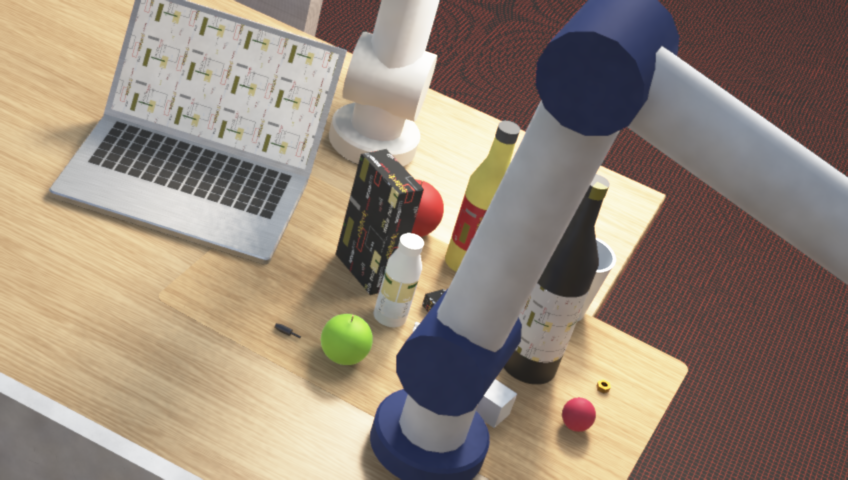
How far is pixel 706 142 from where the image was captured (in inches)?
53.94

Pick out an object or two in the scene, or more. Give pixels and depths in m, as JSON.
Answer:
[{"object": "cube", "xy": [496, 404], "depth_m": 1.801}, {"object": "ball", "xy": [578, 414], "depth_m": 1.822}]

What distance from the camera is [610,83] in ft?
4.466

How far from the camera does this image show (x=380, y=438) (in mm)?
1714

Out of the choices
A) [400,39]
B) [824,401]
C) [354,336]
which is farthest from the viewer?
[824,401]

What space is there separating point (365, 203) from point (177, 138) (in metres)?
0.350

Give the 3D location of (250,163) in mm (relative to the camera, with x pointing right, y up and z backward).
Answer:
(-248, 109, -2109)

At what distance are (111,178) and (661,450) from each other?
4.962 feet

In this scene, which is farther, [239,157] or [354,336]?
[239,157]

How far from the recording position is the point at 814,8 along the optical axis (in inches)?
196.38

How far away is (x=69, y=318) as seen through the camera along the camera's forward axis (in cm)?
179.5

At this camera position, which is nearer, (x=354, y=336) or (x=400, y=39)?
(x=354, y=336)

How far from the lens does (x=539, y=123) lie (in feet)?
4.755

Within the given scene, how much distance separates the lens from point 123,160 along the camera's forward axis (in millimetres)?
2044

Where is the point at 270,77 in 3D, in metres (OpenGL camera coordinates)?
(-0.218, 0.231, -2.100)

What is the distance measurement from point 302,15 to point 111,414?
160.5cm

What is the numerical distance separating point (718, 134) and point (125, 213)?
89.4 centimetres

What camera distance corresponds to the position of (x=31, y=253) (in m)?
1.871
